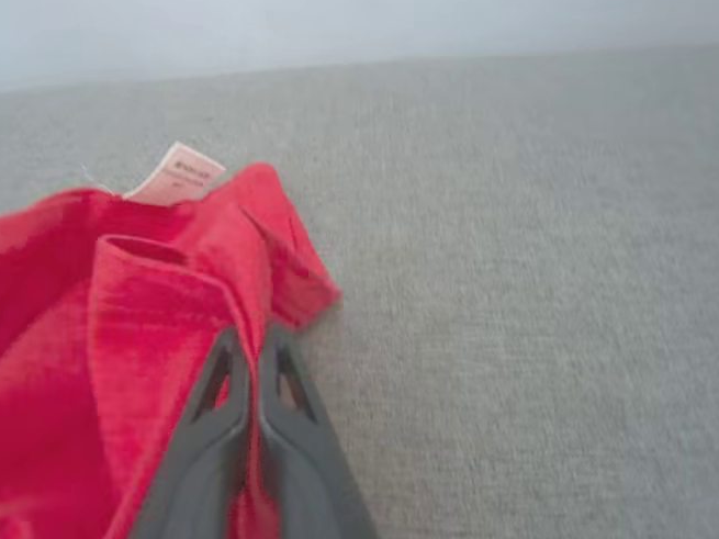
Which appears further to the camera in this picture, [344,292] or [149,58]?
[149,58]

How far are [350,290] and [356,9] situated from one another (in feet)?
1.015

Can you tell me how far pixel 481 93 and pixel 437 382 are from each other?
15.4cm

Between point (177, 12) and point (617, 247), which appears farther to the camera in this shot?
point (177, 12)

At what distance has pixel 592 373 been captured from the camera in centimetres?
16.7

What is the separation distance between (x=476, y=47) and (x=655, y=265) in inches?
11.82

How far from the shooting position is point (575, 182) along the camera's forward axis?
219mm

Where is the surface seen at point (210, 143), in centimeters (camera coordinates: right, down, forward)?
(-6.5, -5.6, 23.3)

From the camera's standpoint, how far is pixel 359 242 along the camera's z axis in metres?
0.195

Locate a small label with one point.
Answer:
(177, 175)

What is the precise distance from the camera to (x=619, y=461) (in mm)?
152

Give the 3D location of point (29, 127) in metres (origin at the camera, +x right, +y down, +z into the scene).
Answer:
(-0.157, -0.068, 0.238)

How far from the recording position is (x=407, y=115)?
0.248 meters

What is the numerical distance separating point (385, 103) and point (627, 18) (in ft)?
0.896

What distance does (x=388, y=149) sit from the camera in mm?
230

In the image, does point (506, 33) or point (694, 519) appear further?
point (506, 33)

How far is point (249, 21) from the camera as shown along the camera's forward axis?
416mm

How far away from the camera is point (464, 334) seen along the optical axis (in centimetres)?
17.3
